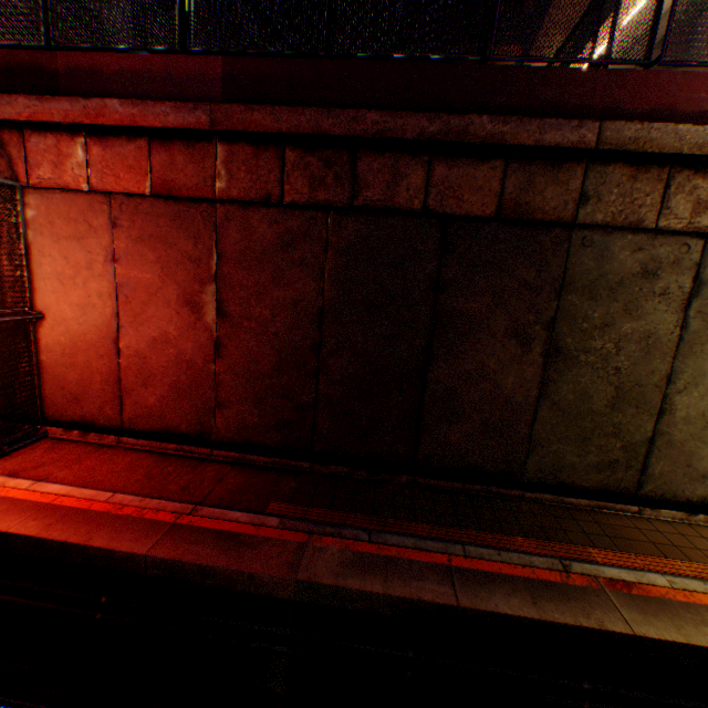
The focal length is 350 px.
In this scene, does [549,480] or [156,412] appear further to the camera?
[156,412]

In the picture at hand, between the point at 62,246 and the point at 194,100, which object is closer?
the point at 194,100

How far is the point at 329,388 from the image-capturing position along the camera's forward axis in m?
6.72

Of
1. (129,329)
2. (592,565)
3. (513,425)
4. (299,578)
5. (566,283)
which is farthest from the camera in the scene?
(129,329)

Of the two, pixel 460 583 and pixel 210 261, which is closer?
pixel 460 583

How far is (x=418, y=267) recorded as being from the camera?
6129 mm

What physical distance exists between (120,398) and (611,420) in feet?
30.9

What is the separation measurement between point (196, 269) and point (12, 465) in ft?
15.6

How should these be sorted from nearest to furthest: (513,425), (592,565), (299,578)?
(299,578) → (592,565) → (513,425)

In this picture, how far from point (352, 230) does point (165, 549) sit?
5517 millimetres

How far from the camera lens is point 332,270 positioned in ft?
20.6

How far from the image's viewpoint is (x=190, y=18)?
595 centimetres

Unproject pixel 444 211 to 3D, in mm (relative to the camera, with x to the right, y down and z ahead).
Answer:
(1493, -2354, 5863)

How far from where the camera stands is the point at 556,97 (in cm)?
555

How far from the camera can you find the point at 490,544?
5285mm

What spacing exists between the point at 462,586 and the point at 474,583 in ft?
0.58

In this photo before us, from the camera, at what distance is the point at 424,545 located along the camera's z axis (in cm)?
516

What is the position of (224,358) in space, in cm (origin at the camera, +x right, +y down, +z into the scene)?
(-251, 10, 684)

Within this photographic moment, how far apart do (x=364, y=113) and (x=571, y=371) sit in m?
5.50

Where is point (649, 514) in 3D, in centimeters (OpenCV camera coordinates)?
(533, 290, 638)

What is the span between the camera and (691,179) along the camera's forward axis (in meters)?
5.39

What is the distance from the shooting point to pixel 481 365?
20.8 feet

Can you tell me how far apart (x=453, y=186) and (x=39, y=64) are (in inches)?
300
